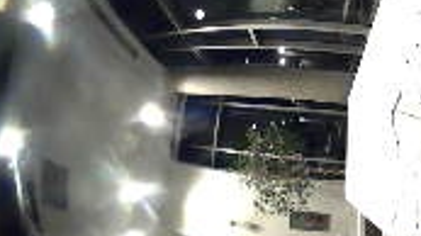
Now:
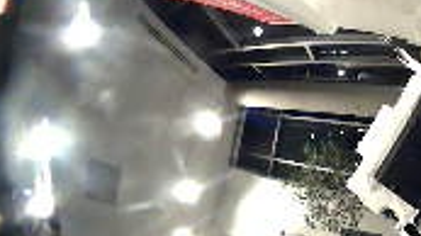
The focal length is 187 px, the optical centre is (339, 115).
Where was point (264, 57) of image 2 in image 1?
[205, 40]
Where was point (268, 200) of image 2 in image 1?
[215, 192]
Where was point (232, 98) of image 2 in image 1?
[171, 85]
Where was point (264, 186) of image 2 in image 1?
[208, 177]
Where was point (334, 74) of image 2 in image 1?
[274, 59]
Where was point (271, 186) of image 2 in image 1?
[216, 177]
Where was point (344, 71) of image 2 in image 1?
[286, 57]
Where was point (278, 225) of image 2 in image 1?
[227, 216]
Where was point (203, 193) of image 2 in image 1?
[150, 188]
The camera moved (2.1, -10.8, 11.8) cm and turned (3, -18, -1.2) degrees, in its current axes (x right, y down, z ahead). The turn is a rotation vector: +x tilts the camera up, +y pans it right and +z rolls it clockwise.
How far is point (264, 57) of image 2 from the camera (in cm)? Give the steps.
In image 1: (205, 40)
Lens distortion: too large to triangulate
Estimated depth ≈ 292.7 cm
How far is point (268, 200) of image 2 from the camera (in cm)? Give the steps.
In image 1: (215, 192)
Lens distortion: too large to triangulate
Estimated depth ≈ 337.6 cm
